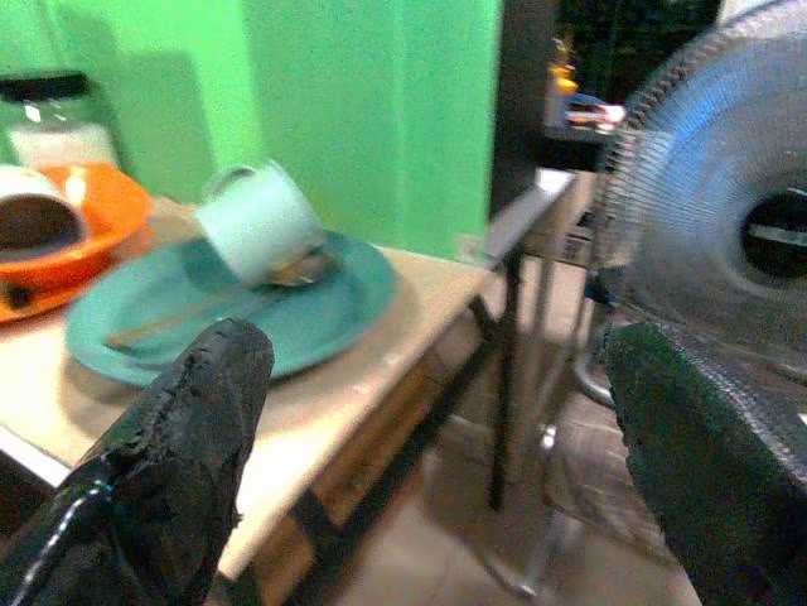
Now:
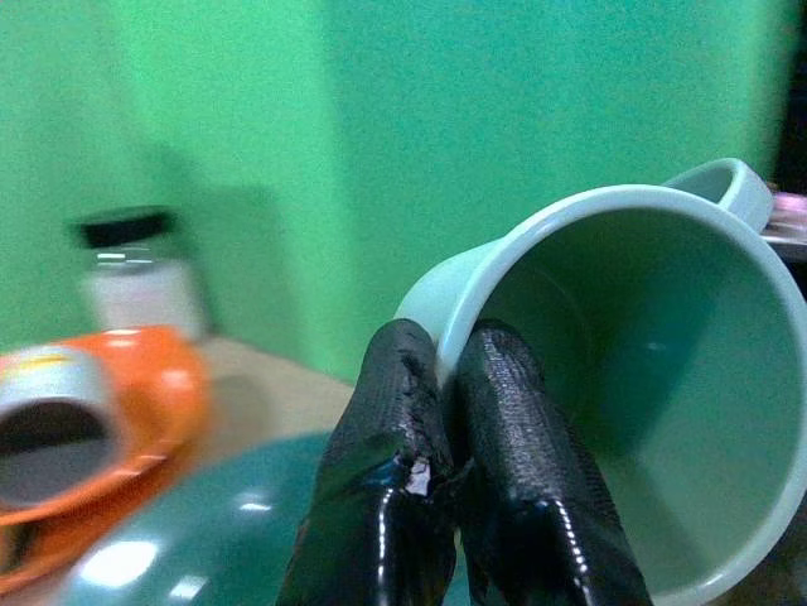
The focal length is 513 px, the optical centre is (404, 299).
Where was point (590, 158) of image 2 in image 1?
[425, 23]
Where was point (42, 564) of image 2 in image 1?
[40, 300]
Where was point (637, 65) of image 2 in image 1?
out of view
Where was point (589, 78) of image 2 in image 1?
out of view
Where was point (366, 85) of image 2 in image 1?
out of view
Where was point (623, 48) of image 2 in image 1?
out of view
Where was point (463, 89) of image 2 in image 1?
out of view
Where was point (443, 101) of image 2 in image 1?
out of view
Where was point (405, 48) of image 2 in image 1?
out of view
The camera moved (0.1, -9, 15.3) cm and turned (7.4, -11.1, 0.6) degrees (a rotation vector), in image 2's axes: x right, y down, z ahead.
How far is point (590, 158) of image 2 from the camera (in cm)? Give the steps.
In image 1: (425, 23)
Lens distortion: small
Without the rotation = (425, 23) rotated by (-7.4, 11.1, -0.6) degrees = (520, 97)
Shift in x = 520 - 590 = -70 px
Pixels from centre = 520 - 404 = 116 px
Depth = (focal length × move right - pixels from centre × move ahead) / shift = (513 × 0.1 - 116 × 15.3) / (-70) = (51.3 - 1774.8) / (-70) = -1723.5 / (-70) = 24.6 cm
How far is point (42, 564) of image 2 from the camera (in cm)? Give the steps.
In image 1: (40, 300)
Lens distortion: small
Without the rotation = (40, 300) rotated by (-7.4, 11.1, -0.6) degrees = (171, 366)
Shift in y = 366 - 564 = -198 px
Pixels from centre = 366 - 299 = 67 px
Depth = (focal length × move down - pixels from centre × move ahead) / shift = (513 × (-9) - 67 × 15.3) / (-198) = (-4617 - 1025.1) / (-198) = -5642.1 / (-198) = 28.5 cm
